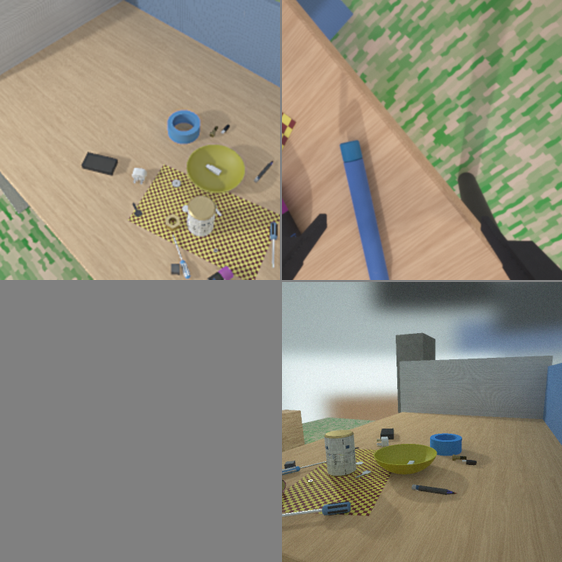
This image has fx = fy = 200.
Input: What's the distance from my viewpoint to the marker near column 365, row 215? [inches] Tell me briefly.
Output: Roughly 5.8 inches from the viewpoint.
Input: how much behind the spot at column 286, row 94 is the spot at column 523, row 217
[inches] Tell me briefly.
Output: Roughly 34.2 inches farther from the camera.
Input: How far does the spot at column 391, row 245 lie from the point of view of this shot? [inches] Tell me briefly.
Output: The spot at column 391, row 245 sits about 6.4 inches away.
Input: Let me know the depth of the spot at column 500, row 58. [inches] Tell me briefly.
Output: About 37.7 inches.
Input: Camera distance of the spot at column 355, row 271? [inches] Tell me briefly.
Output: Maybe 6.6 inches.
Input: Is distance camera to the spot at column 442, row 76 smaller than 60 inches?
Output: yes
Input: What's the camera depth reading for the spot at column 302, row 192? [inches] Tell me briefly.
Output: 6.6 inches, roughly.
